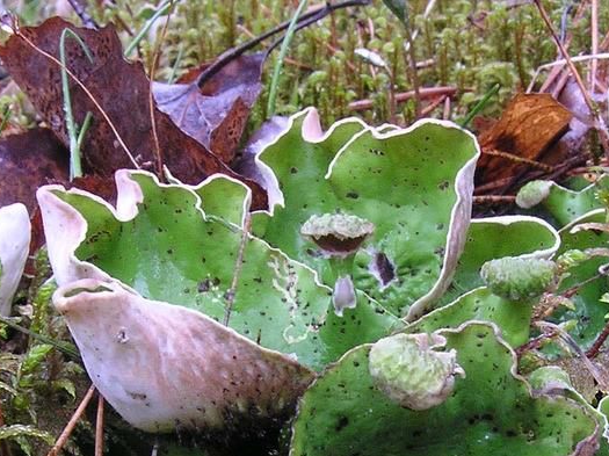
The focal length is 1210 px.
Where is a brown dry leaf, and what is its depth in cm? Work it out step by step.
Location: (115, 101)
Opposite edges: (13, 35), (262, 203)
Span in pixels = sqrt((262 - 13)^2 + (203 - 35)^2) = 300 px
Physical span ≈ 4.7 cm
Depth = focal length * physical span / span in pixels = 1210 * 4.7 / 300 = 19.0 cm
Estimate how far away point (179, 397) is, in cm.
12.9
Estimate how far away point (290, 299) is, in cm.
14.4
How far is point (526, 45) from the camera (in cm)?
23.7
